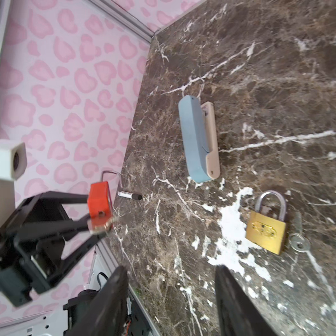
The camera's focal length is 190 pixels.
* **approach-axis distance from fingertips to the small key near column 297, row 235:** 10.6 centimetres
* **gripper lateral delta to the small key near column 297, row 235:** 15.7 centimetres right
